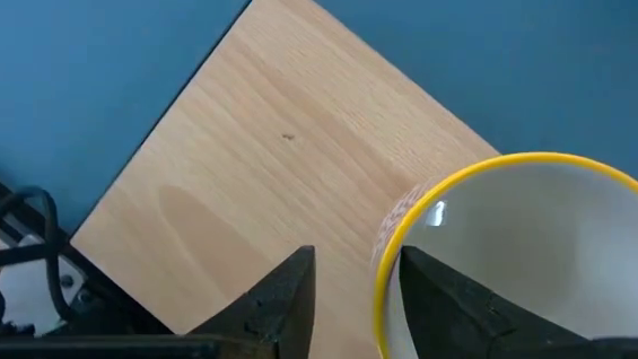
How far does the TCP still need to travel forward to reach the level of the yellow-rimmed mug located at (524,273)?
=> The remaining forward travel before the fingers are even with the yellow-rimmed mug located at (524,273) is 2.8 centimeters.
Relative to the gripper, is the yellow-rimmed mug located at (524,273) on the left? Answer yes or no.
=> no
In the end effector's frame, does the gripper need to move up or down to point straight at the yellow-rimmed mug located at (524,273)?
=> In the gripper's frame, the vertical direction toward the yellow-rimmed mug located at (524,273) is down.
